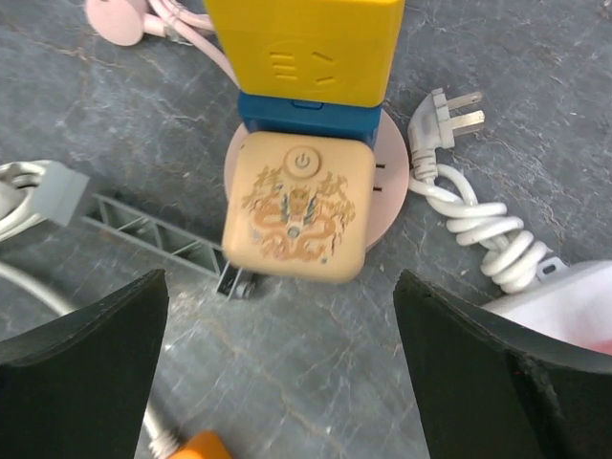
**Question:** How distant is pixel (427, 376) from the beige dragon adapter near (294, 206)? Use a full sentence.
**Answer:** Measured in 3D, the distance from the beige dragon adapter near (294, 206) to pixel (427, 376) is 7.8 centimetres.

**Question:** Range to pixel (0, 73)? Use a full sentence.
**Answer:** Pixel (0, 73) sits 28.4 centimetres from the camera.

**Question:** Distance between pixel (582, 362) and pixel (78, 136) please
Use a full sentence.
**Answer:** Pixel (78, 136) lies at a distance from pixel (582, 362) of about 29.6 centimetres.

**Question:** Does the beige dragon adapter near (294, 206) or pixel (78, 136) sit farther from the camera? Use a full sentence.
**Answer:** Of the pair the beige dragon adapter near (294, 206) and pixel (78, 136), the one farther out is pixel (78, 136).

